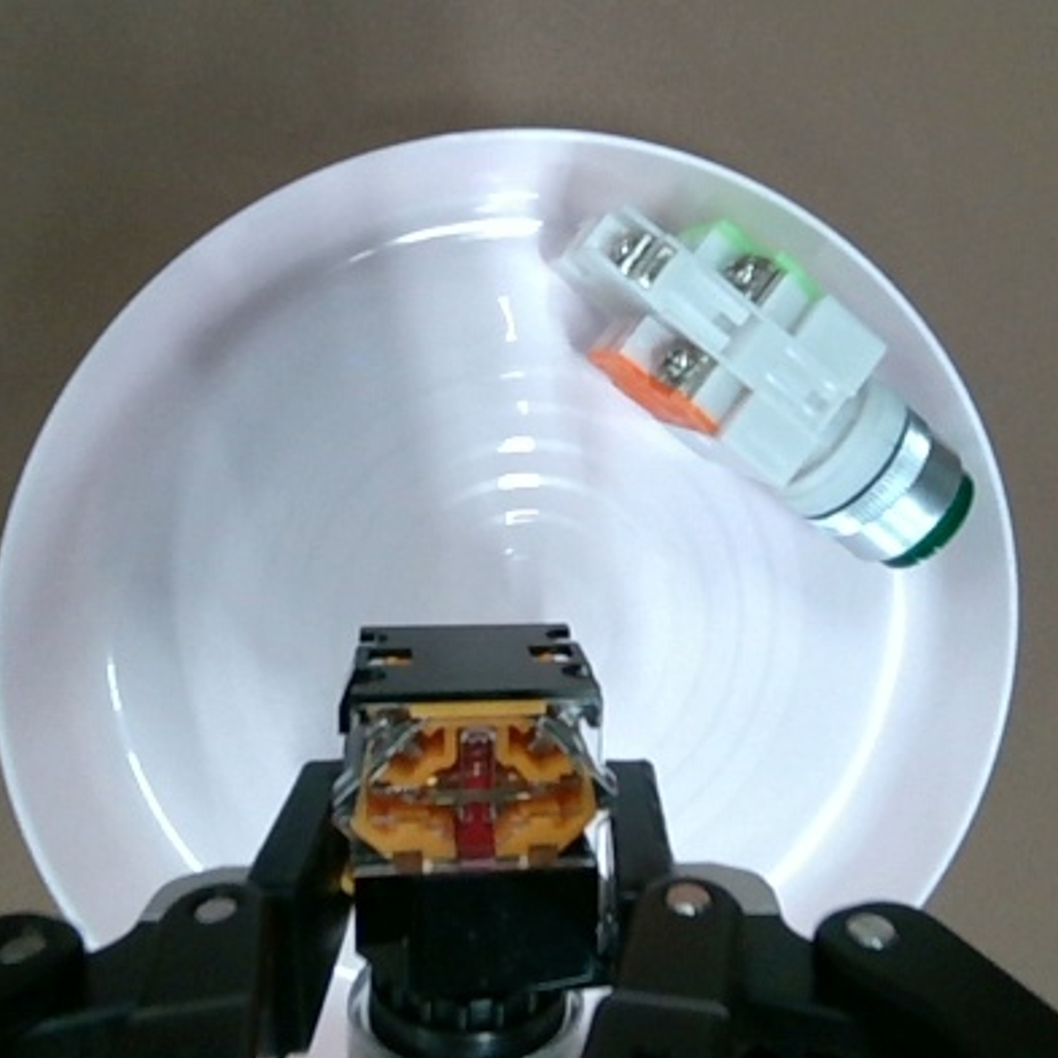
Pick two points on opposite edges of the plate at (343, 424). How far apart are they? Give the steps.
Actual size ≈ 17.8 cm
Edge pixels: (4, 543), (1008, 521)
Size in the image = √((1008 - 4)² + (543 - 521)²) = 1004 px
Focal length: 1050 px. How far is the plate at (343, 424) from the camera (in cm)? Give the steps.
Distance from the camera = focal length × actual size / size in the image = 1050 × 17.8 / 1004 = 18.6 cm
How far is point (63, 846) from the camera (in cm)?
18.0
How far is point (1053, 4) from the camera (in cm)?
20.5
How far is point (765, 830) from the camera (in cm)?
21.0
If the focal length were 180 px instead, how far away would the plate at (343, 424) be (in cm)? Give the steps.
Distance from the camera = focal length × actual size / size in the image = 180 × 17.8 / 1004 = 3.2 cm
